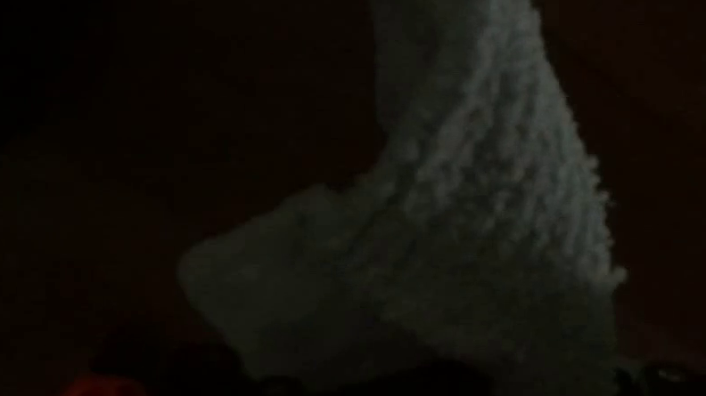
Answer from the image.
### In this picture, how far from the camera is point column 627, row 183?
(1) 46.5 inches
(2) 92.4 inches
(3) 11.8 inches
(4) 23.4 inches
(3) 11.8 inches

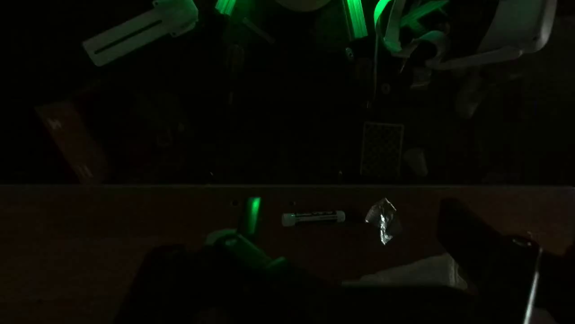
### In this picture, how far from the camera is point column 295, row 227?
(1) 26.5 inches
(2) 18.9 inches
(2) 18.9 inches

